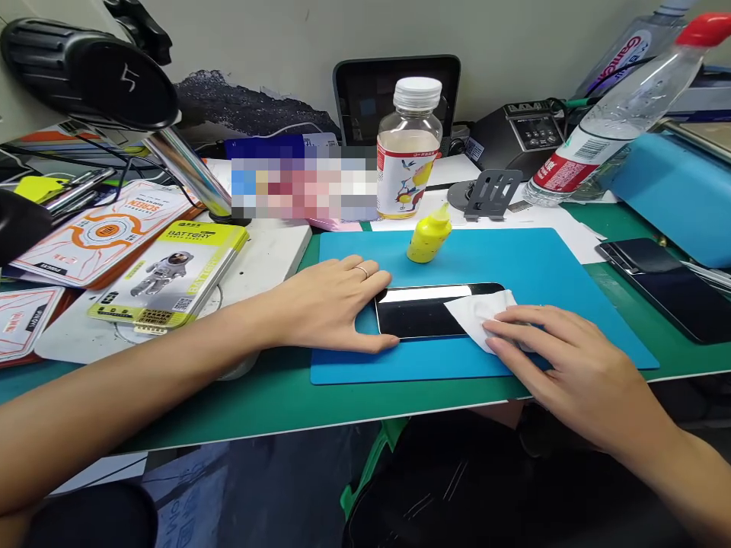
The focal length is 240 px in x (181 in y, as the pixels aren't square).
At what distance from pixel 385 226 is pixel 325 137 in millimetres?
249

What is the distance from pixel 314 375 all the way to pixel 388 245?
212mm

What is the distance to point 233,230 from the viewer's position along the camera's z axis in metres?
0.284

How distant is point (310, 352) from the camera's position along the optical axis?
23.5 centimetres

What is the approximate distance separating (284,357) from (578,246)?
39.8 centimetres

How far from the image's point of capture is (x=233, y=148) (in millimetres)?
385

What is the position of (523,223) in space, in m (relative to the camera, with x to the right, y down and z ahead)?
(0.227, -0.095, 0.341)

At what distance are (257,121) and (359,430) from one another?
3.806 feet

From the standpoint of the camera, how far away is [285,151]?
0.395m

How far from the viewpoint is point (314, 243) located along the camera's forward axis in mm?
317

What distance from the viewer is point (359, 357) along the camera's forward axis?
231 millimetres

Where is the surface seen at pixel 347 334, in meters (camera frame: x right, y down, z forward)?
(-0.015, 0.069, 0.209)

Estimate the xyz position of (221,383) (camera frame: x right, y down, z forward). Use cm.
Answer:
(-13.3, 13.5, 22.7)

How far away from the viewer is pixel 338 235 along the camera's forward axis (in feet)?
1.053

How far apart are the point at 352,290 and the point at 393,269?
0.324 ft

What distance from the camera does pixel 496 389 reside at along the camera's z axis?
216 millimetres

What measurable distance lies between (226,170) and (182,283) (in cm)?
25.0

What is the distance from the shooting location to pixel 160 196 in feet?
1.001
